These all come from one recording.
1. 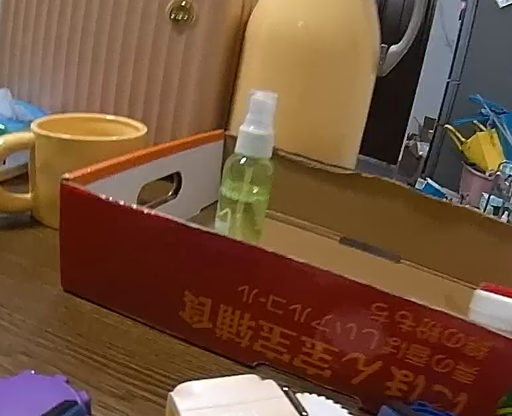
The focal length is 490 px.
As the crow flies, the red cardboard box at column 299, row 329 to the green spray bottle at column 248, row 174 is eleven centimetres.
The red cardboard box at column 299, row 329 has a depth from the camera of twenty-three centimetres.
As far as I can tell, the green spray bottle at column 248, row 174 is thirty-one centimetres from the camera.
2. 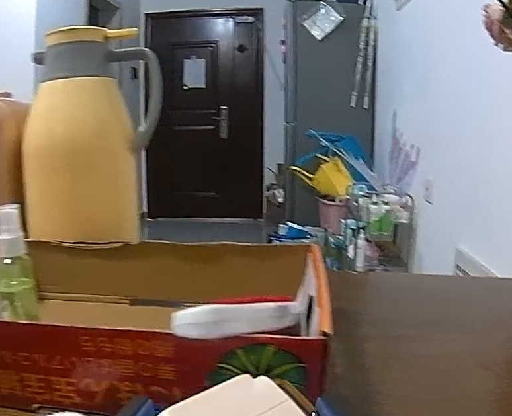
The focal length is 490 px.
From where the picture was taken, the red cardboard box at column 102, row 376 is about twenty-eight centimetres away.
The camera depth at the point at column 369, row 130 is three hundred two centimetres.
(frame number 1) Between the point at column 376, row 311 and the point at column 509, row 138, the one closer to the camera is the point at column 376, row 311.
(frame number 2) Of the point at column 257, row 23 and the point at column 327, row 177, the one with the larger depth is the point at column 257, row 23.
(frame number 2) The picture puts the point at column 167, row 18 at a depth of four hundred fifty-eight centimetres.
